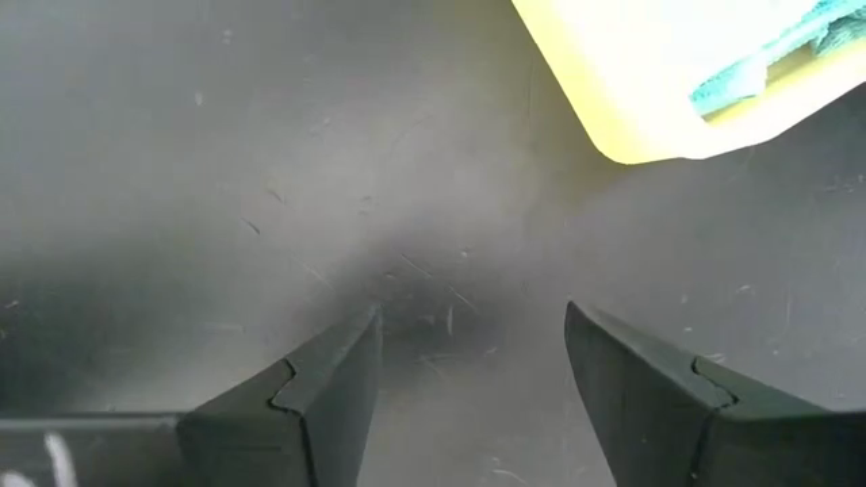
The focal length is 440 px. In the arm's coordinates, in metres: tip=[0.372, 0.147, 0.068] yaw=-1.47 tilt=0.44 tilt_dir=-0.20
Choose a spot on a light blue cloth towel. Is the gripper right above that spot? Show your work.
Light blue cloth towel: pixel (831, 26)
Going straight down, the gripper lands at: (437, 307)
Offset right in the image ~ 0.151 m
Offset up in the image ~ 0.109 m
Image right, in the arm's axes = (cos(yaw), sin(yaw)) = (cos(-1.47), sin(-1.47)) = (0.101, -0.995)
Image up, in the arm's axes = (-sin(yaw), cos(yaw)) = (0.995, 0.101)
Move = offset right * image right + offset up * image up = 0.151 * (0.101, -0.995) + 0.109 * (0.995, 0.101) = (0.124, -0.139) m
New position = tip + move = (0.372, 0.147) + (0.124, -0.139) = (0.496, 0.008) m
Distance to move = sqrt(0.124**2 + (-0.139)**2) = 0.186 m
Lined up (within 0.02 m)? 0.186 >= 0.02, so no
